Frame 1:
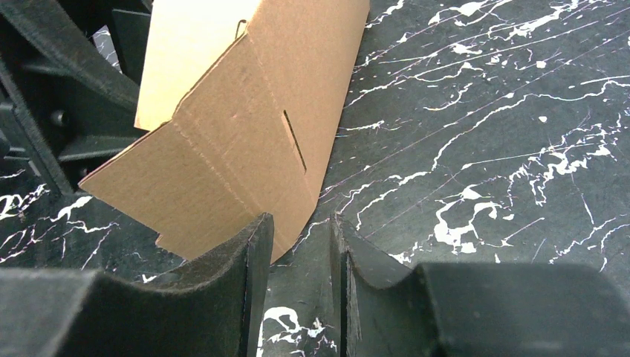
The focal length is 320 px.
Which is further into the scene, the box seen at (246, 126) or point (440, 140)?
Point (440, 140)

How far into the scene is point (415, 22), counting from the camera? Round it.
0.27 meters

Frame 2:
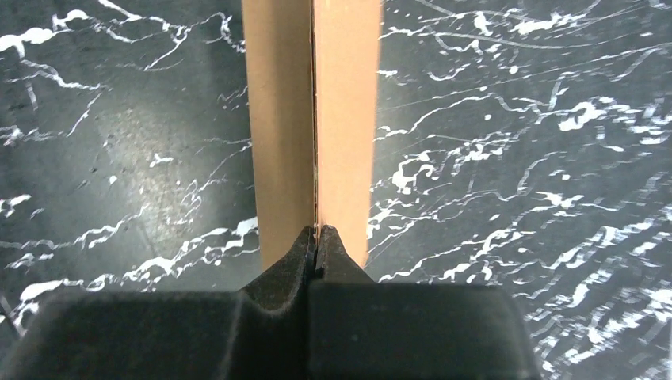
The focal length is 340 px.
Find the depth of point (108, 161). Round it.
0.24 meters

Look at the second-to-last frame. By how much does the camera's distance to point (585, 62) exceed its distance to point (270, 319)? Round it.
0.04 meters

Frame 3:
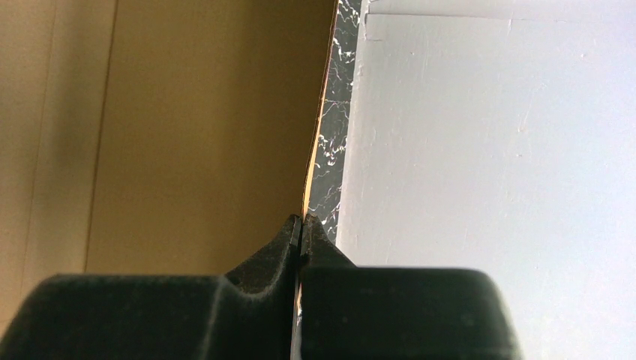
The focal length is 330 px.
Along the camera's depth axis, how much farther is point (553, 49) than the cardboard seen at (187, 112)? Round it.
0.31 meters

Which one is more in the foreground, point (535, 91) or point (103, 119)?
Point (103, 119)

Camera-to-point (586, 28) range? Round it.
0.46 meters

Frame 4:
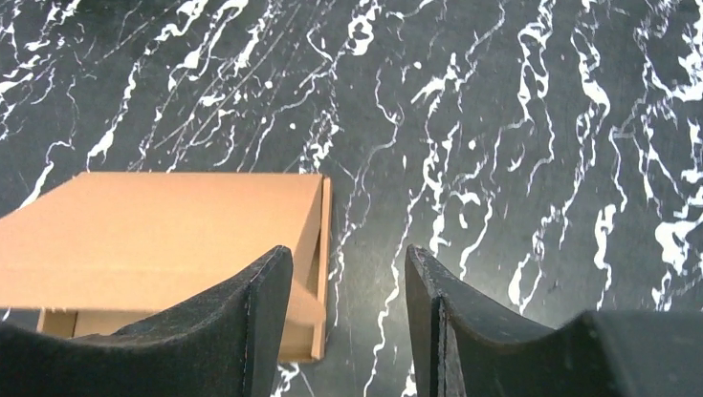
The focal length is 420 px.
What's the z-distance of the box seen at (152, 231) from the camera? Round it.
0.24 meters

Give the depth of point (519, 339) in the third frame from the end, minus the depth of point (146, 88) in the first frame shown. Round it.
-0.09 meters

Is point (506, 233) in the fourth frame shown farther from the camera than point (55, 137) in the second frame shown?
Yes

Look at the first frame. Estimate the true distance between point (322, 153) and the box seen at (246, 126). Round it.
0.09 meters

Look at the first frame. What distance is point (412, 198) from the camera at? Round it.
0.20 meters

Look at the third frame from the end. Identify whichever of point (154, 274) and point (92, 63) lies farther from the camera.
Point (154, 274)

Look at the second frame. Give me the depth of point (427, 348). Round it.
0.03 meters

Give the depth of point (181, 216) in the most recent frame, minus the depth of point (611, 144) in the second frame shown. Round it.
-0.11 meters

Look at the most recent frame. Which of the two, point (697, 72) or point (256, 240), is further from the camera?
Point (697, 72)

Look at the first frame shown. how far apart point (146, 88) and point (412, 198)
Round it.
0.16 meters

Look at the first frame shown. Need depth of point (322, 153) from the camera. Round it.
0.21 meters

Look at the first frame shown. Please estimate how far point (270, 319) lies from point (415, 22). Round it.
0.26 meters

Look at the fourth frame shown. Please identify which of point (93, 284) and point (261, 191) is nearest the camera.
Point (93, 284)

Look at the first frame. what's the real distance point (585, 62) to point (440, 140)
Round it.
0.12 meters

